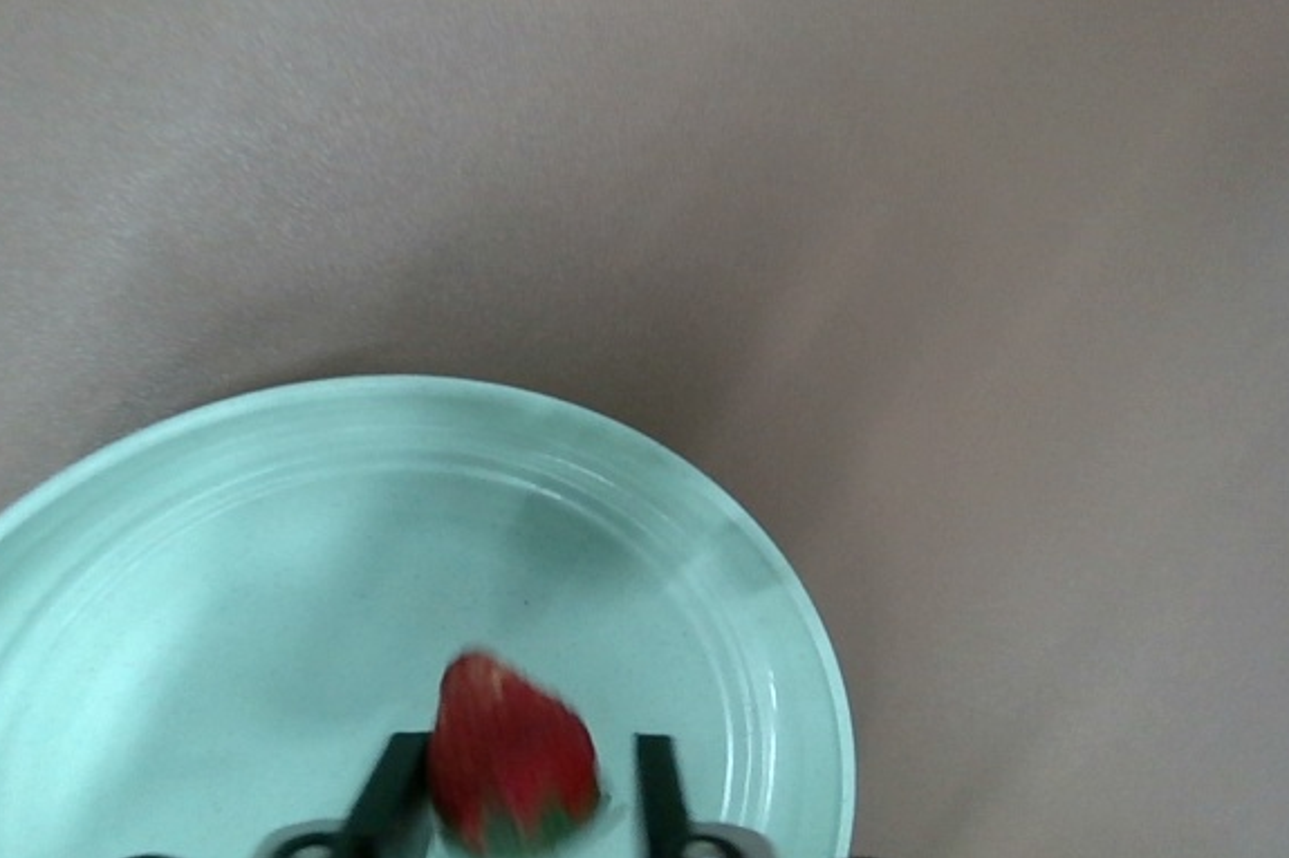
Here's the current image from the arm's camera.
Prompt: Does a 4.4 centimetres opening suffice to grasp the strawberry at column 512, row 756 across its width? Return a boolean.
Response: True

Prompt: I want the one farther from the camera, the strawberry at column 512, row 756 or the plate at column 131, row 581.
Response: plate

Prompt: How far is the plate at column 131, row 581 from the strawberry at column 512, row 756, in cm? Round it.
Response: 8

